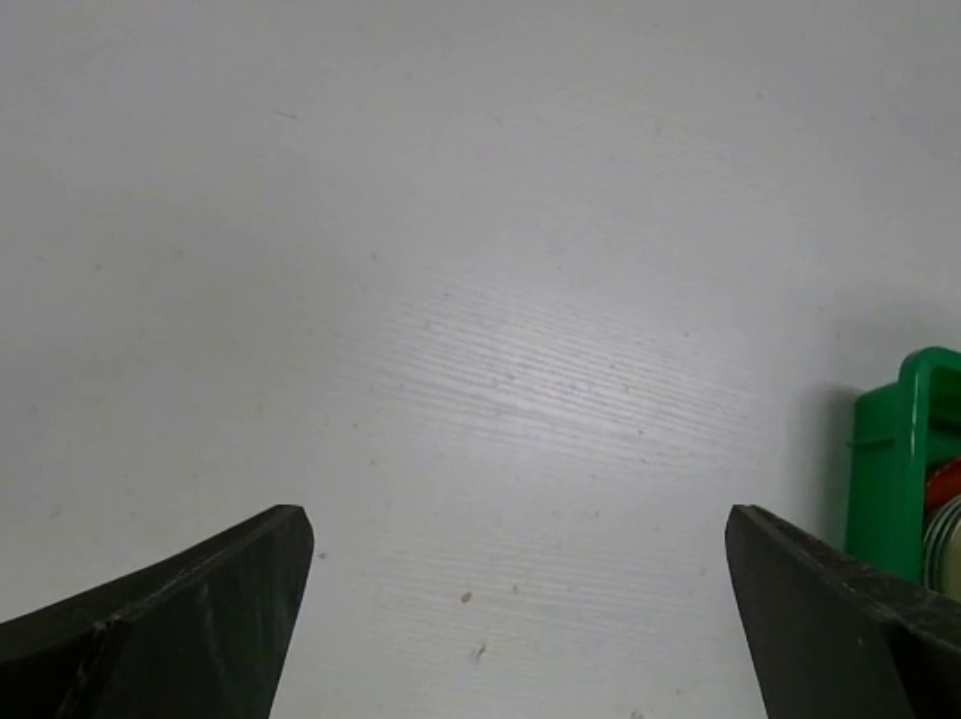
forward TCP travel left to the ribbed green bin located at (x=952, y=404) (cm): 19.3
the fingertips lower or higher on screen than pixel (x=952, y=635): higher
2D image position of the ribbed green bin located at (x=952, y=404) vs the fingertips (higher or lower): higher
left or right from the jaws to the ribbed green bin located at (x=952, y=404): right
